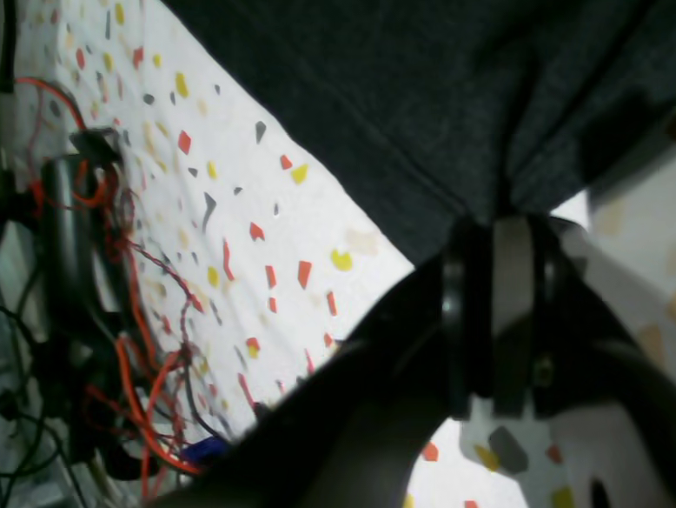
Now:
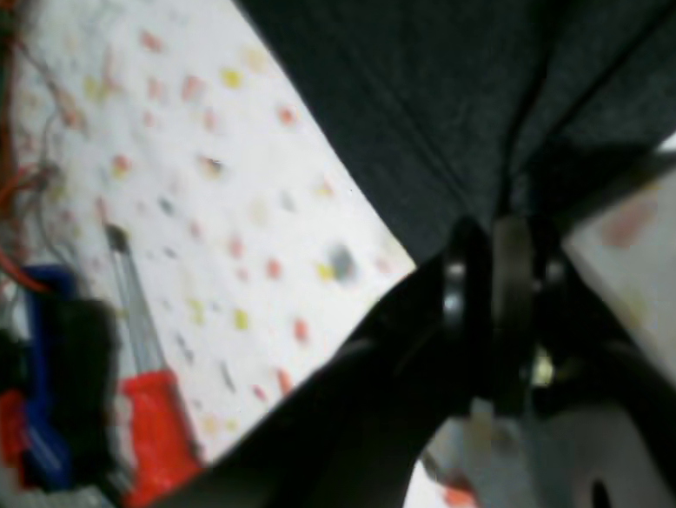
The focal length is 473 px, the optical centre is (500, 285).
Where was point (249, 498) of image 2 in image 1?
on the gripper
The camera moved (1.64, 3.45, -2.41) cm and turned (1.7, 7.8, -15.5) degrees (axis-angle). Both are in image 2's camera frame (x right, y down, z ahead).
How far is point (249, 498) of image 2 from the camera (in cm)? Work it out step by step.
In image 1: it moves with the camera, so can't triangulate
Depth ≈ 5.0 cm
